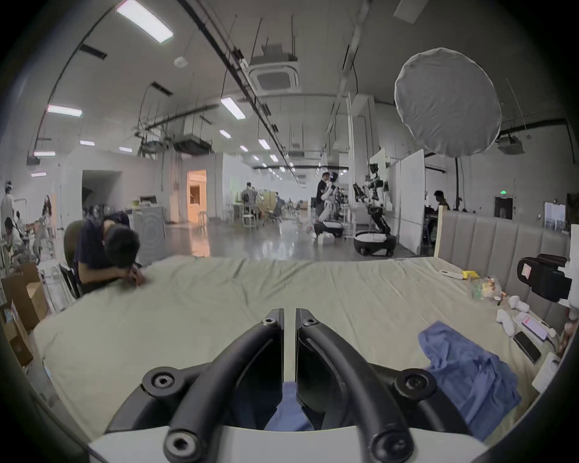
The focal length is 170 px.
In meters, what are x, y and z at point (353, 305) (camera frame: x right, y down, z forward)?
(0.231, 0.265, 0.569)

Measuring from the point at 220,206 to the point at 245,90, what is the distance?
4.564 metres

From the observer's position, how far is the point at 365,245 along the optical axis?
2613 mm

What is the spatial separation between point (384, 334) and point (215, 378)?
1.706 ft

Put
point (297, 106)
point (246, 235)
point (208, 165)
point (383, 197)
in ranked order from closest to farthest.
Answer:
point (383, 197) → point (246, 235) → point (297, 106) → point (208, 165)

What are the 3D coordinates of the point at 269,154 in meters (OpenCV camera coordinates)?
(-0.926, -3.489, 7.447)

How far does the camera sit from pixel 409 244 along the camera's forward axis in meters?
2.724

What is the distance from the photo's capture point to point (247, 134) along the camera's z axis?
6.850 m

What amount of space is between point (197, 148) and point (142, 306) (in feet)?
23.868

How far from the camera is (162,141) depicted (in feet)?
17.518

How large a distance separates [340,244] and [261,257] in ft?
5.398

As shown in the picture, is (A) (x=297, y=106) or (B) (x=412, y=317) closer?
(B) (x=412, y=317)

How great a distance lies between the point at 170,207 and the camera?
6.171m

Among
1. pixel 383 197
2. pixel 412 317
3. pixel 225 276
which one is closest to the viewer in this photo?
pixel 412 317

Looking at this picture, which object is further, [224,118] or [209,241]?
[224,118]

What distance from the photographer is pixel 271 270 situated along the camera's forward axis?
90.4cm

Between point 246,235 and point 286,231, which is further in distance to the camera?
point 286,231

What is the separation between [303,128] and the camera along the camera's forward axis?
22.472ft

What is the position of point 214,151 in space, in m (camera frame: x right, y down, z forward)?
(-3.286, -3.550, 6.787)

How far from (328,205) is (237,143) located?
5827 millimetres

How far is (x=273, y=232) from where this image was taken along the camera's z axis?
4.877 m

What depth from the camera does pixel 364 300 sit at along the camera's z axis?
1.946 ft

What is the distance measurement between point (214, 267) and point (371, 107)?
7343 mm
